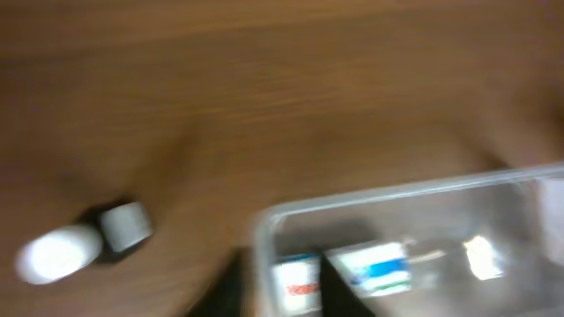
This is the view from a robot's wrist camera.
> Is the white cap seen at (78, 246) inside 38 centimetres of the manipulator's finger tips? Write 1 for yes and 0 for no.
1
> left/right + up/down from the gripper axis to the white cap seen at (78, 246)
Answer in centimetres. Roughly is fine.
Left by 13 centimetres; down by 6 centimetres
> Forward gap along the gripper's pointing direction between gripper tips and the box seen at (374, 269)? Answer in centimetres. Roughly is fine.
12 centimetres
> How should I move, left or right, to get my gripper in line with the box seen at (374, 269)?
Right
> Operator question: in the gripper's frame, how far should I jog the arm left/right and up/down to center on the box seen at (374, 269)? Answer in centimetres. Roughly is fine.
Right by 9 centimetres; down by 14 centimetres
